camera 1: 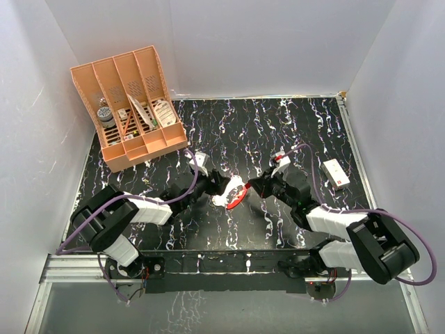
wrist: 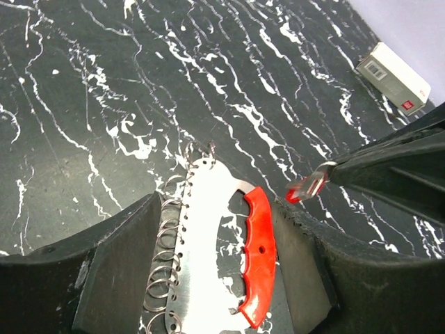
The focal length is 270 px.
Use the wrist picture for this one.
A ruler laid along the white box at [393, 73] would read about 11 centimeters.
